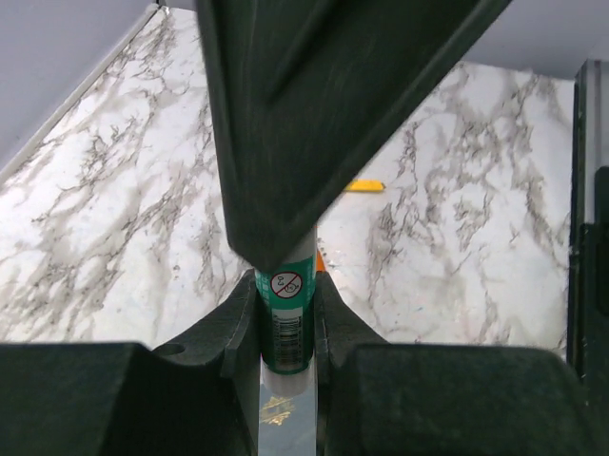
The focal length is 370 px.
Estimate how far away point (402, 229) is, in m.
0.442
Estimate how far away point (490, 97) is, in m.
0.542
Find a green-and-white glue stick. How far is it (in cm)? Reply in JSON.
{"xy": [286, 290], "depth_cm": 10.9}
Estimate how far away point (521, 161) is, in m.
0.484
